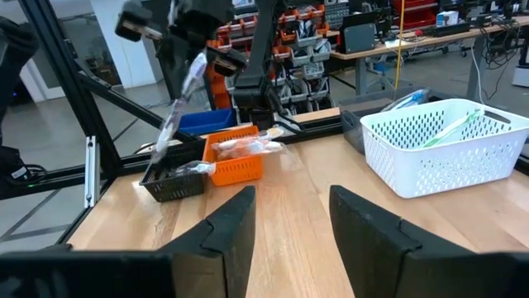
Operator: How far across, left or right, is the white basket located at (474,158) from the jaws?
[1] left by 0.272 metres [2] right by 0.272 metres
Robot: [2] right by 0.272 metres
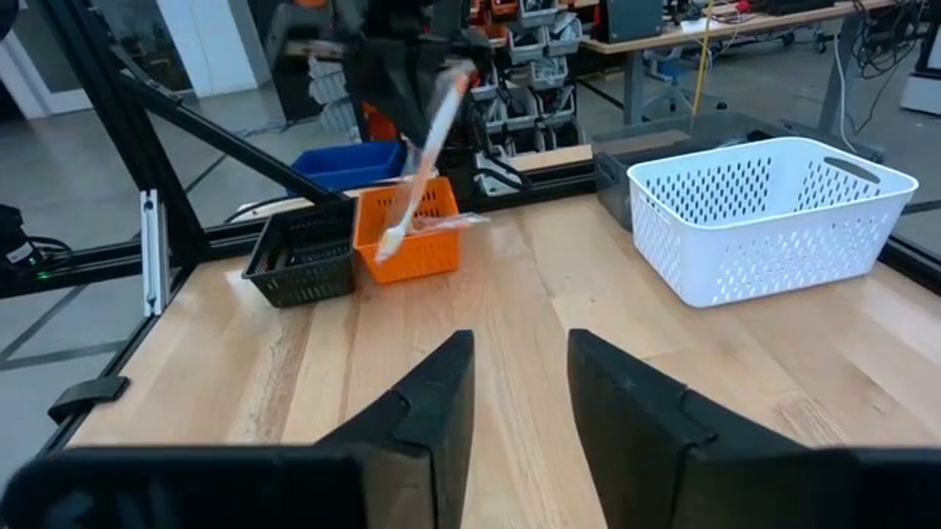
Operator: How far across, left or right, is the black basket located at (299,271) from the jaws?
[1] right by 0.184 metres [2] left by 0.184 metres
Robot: [2] left by 0.184 metres
